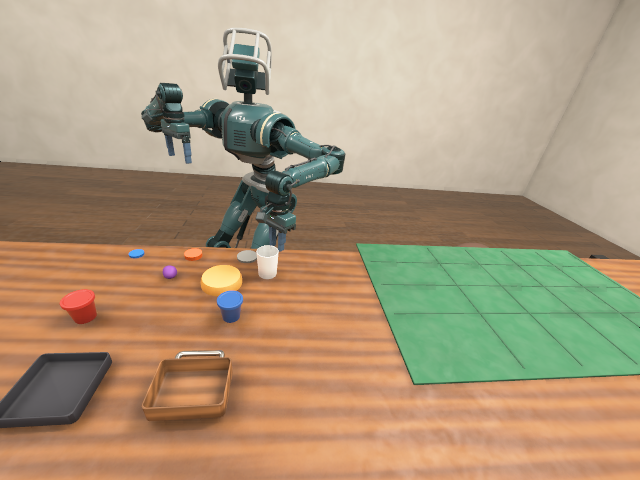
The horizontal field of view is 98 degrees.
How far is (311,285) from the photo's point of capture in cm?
88.8

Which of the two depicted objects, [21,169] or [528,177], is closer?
[21,169]

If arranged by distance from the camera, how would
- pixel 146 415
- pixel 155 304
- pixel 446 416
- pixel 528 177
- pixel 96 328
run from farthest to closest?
1. pixel 528 177
2. pixel 155 304
3. pixel 96 328
4. pixel 446 416
5. pixel 146 415

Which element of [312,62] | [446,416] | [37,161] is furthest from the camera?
[37,161]

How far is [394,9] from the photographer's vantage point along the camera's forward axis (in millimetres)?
3195

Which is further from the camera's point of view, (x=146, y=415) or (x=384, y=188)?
(x=384, y=188)

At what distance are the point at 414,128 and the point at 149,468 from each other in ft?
14.037

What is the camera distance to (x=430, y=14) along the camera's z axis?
3256mm

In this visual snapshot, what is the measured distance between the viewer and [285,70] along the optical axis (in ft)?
11.116

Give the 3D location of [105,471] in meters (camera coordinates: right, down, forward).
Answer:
(-0.342, 0.370, 0.443)

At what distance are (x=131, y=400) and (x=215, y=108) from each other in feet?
4.050

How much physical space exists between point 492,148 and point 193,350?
485.4 centimetres

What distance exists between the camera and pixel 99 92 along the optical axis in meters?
3.302

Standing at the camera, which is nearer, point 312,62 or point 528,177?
point 312,62

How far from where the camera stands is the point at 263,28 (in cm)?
315.7

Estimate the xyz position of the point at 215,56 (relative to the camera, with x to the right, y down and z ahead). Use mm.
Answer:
(-1220, -2142, 3243)

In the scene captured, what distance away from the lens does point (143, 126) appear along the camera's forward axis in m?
3.536

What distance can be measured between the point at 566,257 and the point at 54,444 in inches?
67.78

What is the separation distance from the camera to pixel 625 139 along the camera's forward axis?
10.785 feet

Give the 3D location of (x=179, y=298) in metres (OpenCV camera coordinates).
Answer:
(-0.395, 0.164, 0.780)

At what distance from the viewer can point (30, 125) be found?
339.9 centimetres

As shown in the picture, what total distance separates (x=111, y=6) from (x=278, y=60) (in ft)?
5.820

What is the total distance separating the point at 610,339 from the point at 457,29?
12.802ft
